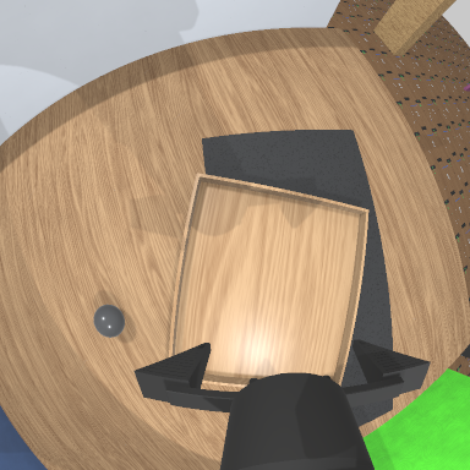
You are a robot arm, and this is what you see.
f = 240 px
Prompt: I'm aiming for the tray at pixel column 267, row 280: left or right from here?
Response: That's left.

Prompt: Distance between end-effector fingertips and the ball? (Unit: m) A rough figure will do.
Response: Around 0.21 metres, I'd say.

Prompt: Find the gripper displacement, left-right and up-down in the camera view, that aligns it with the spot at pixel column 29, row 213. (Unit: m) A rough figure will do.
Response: 0.39 metres left and 0.10 metres up should do it.

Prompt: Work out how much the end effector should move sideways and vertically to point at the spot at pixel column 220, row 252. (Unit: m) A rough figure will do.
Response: You'd go 0.07 metres left and 0.04 metres up.

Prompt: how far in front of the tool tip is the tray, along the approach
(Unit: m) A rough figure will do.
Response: Around 0.14 metres to go.

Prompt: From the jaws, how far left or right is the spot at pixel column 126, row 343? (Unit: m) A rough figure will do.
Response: Something like 0.20 metres left.

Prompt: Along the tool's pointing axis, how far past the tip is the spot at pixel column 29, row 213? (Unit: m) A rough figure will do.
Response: 0.10 metres ahead.

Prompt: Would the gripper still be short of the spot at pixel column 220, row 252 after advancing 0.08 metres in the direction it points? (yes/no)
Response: yes

